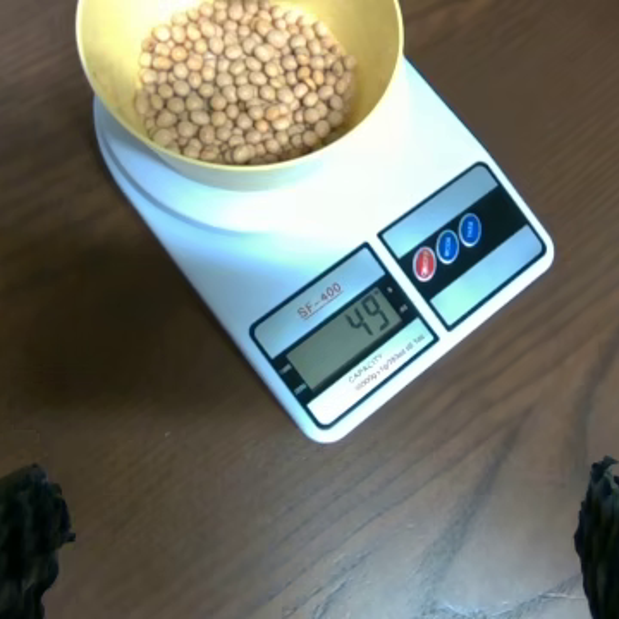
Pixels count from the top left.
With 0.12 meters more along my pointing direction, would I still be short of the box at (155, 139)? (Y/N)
not in view

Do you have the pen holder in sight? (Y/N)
N

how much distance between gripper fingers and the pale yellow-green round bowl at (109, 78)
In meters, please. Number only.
0.18

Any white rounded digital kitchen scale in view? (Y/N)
Y

